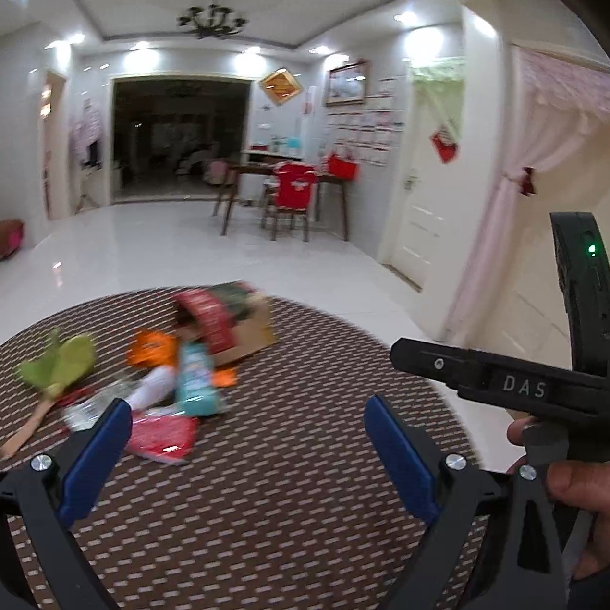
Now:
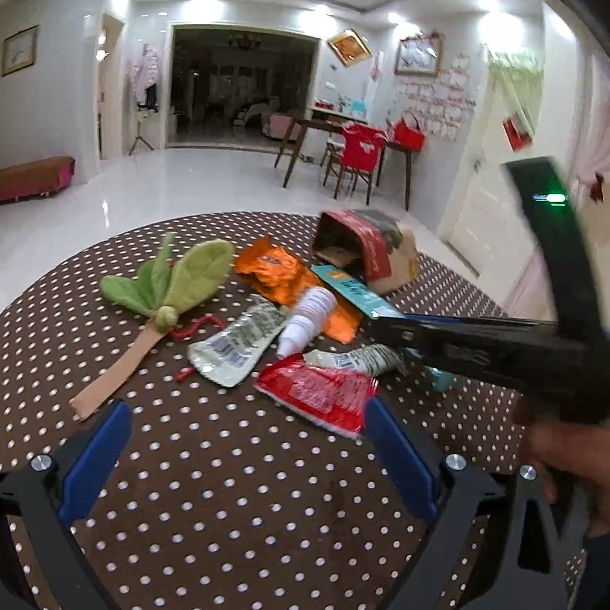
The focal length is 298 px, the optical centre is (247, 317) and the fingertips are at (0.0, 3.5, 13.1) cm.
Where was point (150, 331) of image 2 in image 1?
[47, 400]
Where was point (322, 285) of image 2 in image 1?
[171, 361]
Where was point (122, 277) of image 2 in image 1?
[34, 361]
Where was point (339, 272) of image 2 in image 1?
[191, 346]
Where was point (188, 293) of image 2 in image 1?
[67, 373]
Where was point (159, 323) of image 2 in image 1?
[50, 395]
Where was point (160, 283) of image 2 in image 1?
[50, 366]
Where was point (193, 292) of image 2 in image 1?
[70, 372]
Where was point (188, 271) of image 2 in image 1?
[64, 358]
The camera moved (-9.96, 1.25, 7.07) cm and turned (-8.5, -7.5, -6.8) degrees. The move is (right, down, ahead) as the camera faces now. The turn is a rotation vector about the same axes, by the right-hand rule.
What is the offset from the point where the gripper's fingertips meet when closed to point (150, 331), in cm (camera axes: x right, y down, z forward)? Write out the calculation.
Same point in image 1: (47, 400)
Lens distortion: too large to triangulate
Depth: about 18.4 cm
Right of the camera: about -6.3 cm
Down from the camera: about 0.9 cm
Offset = (right, down, depth) - fingertips = (-6.3, 0.9, 18.4) - (0.0, 3.5, 13.1) = (-6.3, -2.6, 5.3) cm
Between the fingers? no
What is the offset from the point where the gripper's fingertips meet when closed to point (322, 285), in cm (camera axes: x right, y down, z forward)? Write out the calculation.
Same point in image 1: (171, 361)
Lens distortion: small
With the camera's turn undone = (171, 361) rotated by (8.5, 7.5, 6.8) degrees = (210, 309)
Shift in x = 210 - 322 = -112 px
Pixels from centre = 210 - 247 = -37 px
Depth = (focal length * move right - pixels from centre * move ahead) / shift = (298 * (-9.96) - (-37) * 7.07) / (-112) = (-2968.08 - (-261.59)) / (-112) = -2706.49 / (-112) = 24.2 cm
Right of the camera = (x - centre x) * depth / focal length = (322 - 247) * 24.2 / 298 = 6.1 cm
Down from the camera = (y - centre y) * depth / focal length = (285 - 317) * 24.2 / 298 = -2.6 cm
Offset = (right, down, depth) - fingertips = (6.1, -2.6, 24.2) - (0.0, 3.5, 13.1) = (6.1, -6.1, 11.1) cm
Between the fingers? no
